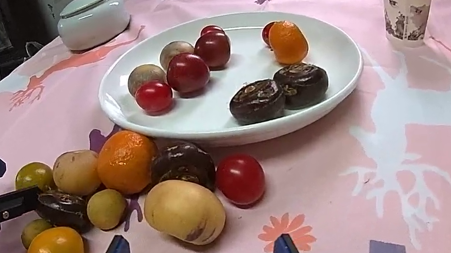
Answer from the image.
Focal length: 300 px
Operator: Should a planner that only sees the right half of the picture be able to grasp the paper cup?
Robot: Yes
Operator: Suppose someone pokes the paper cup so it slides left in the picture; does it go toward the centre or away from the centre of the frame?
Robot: Toward the centre
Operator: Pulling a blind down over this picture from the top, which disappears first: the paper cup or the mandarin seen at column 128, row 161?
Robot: The paper cup
